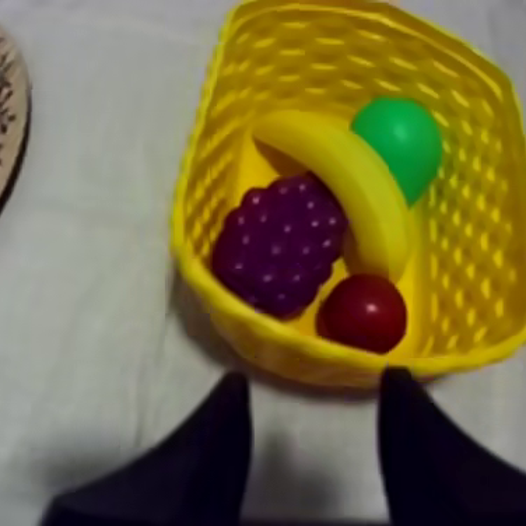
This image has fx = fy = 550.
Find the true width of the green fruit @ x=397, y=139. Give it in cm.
6.2 centimetres
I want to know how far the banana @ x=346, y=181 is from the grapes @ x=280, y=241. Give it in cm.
5.3 centimetres
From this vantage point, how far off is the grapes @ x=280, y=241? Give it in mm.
288 millimetres
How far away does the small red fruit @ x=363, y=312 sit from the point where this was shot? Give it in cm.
29.0 centimetres
